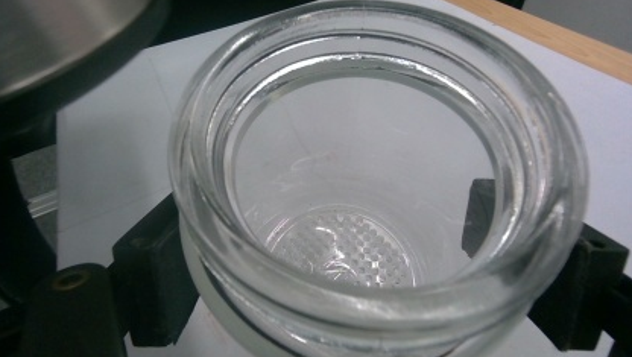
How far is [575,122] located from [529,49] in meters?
0.126

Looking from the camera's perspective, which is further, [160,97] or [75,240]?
[160,97]

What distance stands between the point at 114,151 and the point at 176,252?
27.9cm

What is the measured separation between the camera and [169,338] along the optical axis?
6.9cm

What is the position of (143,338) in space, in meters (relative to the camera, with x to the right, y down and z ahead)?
(-0.036, 0.033, 0.068)

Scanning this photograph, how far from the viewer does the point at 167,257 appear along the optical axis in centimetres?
6.8

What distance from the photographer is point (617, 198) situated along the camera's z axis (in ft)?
0.767

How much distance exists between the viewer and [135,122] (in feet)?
1.070

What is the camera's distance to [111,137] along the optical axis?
1.029ft

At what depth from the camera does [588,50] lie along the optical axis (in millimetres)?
394

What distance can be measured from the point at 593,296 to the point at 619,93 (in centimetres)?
35.2

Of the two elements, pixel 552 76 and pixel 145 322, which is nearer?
pixel 145 322

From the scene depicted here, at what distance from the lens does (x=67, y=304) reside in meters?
0.054

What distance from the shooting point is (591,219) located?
22.4 centimetres

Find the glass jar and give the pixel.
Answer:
(374, 193)

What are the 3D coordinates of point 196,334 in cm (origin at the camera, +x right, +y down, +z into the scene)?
(-6.9, 9.1, 19.1)

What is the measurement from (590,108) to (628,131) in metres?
0.035

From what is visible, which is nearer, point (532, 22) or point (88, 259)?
point (88, 259)
